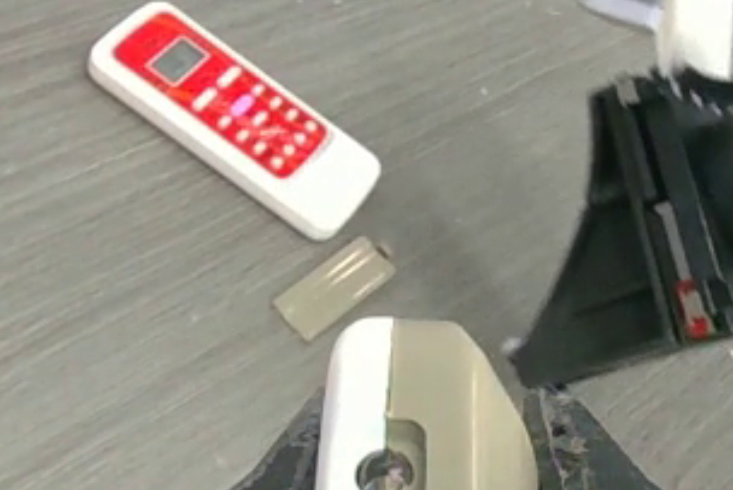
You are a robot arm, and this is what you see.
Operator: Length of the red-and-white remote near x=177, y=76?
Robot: About 13.3 cm
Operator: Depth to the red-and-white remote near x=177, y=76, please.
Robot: About 46.2 cm
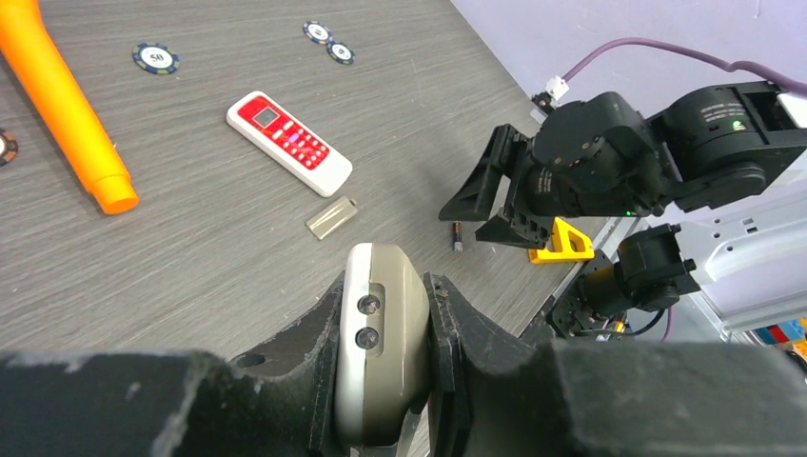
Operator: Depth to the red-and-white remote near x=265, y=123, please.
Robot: About 42.1 cm
